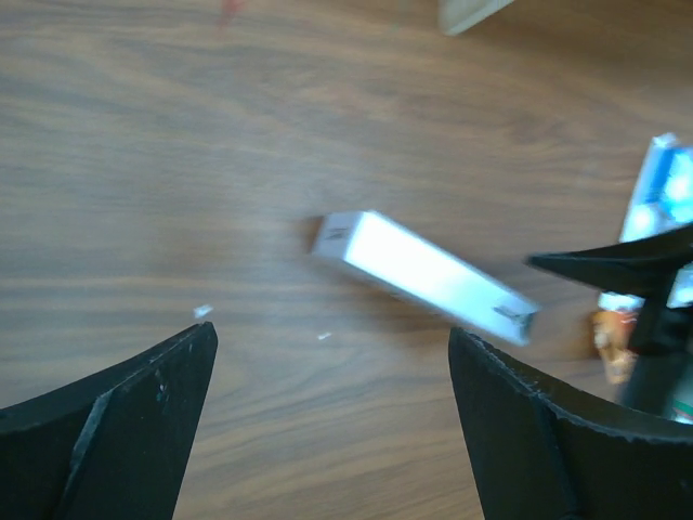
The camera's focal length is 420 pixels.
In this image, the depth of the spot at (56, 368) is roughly 24 centimetres.
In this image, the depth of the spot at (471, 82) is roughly 35 centimetres.
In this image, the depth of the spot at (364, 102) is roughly 31 centimetres.
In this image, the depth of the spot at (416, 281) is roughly 27 centimetres.
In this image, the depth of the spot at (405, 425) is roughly 35 centimetres.
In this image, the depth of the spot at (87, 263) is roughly 24 centimetres.
